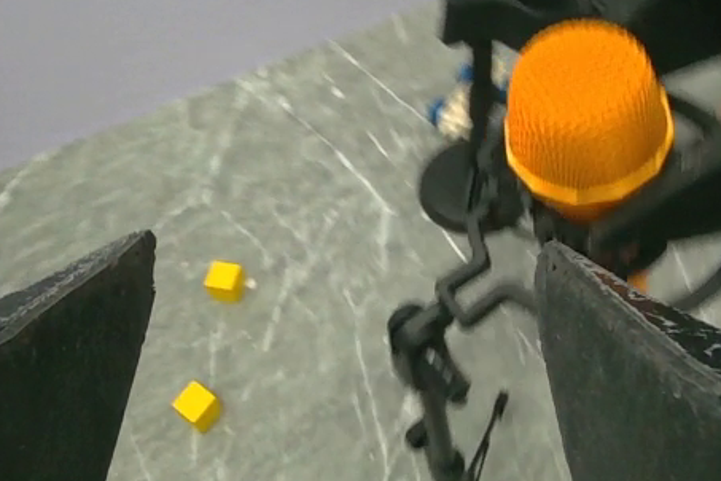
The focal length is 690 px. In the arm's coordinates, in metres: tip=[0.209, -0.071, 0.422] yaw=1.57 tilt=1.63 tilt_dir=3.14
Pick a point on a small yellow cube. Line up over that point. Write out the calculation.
Small yellow cube: pixel (196, 405)
Spot straight below the gripper: below the image
Gap right in the image ≈ -0.157 m
Gap up in the image ≈ 0.134 m
Image right, in the arm's axes = (cos(yaw), sin(yaw)) = (cos(1.57), sin(1.57)) = (0.001, 1.000)
Image up, in the arm's axes = (-sin(yaw), cos(yaw)) = (-1.000, 0.001)
Move = gap right × image right + gap up × image up = -0.157 × (0.001, 1.000) + 0.134 × (-1.000, 0.001) = (-0.134, -0.157) m
New position = tip + move = (0.209, -0.071) + (-0.134, -0.157) = (0.075, -0.228) m
Distance to move = √((-0.134)² + (-0.157)²) = 0.206 m
Lined up already (within 0.02 m)? 0.206 ≥ 0.02, so no
